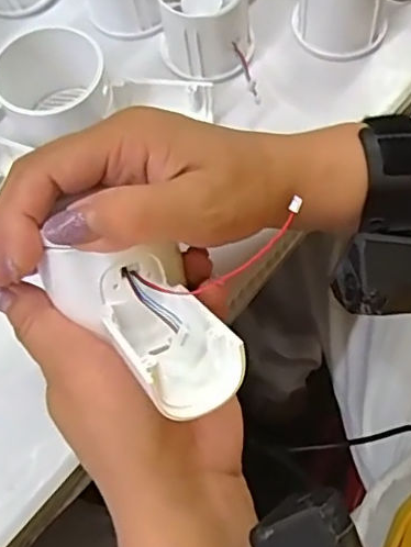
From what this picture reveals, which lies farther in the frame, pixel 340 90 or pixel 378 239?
pixel 340 90

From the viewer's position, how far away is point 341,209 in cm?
27.6

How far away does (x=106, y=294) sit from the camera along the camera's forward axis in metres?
0.25

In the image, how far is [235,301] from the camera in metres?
0.35

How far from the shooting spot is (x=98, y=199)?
0.23m

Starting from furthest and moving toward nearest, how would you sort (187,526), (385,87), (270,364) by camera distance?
(270,364) > (385,87) > (187,526)

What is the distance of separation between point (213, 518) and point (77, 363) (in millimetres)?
78

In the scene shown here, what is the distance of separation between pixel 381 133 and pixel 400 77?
0.12 meters

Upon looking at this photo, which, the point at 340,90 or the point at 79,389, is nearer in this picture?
the point at 79,389

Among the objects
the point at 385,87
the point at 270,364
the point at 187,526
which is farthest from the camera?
the point at 270,364

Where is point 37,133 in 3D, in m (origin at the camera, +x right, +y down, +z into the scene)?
(-0.091, -0.076, 0.347)

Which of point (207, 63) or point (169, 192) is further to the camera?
point (207, 63)

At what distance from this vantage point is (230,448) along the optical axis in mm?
254

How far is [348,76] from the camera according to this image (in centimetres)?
37.9

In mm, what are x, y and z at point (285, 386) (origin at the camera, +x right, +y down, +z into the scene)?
(118, 166, 924)

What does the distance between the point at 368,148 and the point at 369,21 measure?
13.6cm

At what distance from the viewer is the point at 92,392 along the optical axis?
23.9 cm

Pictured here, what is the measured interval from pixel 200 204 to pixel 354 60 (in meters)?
0.20

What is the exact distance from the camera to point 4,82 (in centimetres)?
36.9

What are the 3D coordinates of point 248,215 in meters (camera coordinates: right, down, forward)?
(0.017, -0.023, 0.250)

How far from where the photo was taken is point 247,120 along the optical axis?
37.5cm

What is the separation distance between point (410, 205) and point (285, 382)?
26.45 inches

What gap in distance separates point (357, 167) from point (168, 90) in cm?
13.5
